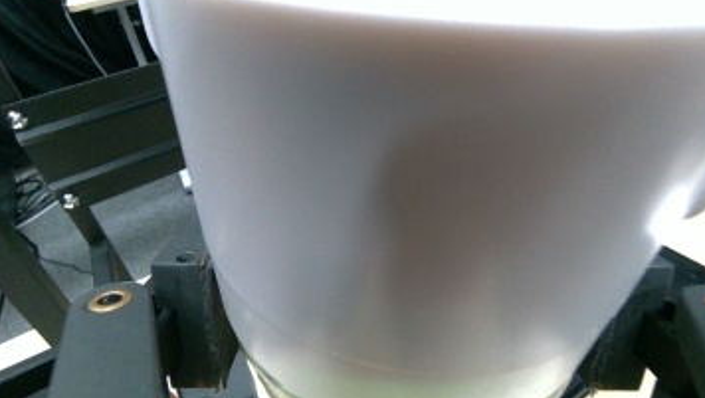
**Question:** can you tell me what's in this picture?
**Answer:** a close-up of a big whitish, see-through-ish container between two dark gripper fingers, with a dark metal frame and grey floor behind it.

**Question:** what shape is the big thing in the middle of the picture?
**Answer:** it's rounded like a cylinder and gets a bit narrower toward the bottom.

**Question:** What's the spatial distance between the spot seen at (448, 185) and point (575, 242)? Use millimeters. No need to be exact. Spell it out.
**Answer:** seventeen millimetres

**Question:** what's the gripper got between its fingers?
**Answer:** a whitish, cloudy container

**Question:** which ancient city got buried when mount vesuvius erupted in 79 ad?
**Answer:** pompeii

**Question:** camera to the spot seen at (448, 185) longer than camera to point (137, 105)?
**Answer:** no

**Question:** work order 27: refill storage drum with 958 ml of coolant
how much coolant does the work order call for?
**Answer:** it calls for 958 ml of coolant.

